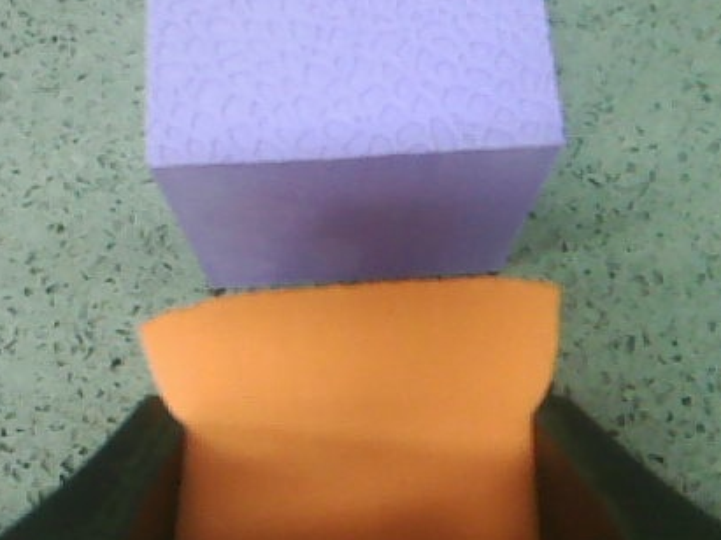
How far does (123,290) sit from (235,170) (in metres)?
0.07

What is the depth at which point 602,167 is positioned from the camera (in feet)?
0.61

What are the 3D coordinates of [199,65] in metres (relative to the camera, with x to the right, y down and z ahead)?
(-0.024, -0.030, 0.127)

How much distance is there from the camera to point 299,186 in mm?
130

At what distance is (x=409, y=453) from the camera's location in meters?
0.11

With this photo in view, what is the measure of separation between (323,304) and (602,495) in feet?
0.14

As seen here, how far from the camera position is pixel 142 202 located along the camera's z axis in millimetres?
185

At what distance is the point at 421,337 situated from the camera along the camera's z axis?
0.368ft

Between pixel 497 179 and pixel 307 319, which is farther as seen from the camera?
pixel 497 179

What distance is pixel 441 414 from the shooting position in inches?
4.33

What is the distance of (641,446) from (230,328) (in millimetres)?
95

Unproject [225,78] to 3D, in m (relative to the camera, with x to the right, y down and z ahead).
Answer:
(-0.020, -0.028, 0.126)

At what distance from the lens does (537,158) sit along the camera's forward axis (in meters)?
0.13

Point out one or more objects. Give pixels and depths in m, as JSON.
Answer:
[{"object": "orange cube", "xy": [349, 453], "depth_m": 0.108}, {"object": "purple cube", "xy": [346, 48], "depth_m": 0.127}]

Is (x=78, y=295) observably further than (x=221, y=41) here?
Yes

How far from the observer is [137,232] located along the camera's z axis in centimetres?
18.2

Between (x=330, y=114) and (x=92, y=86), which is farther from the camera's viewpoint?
(x=92, y=86)

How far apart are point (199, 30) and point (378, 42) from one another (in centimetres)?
2.7
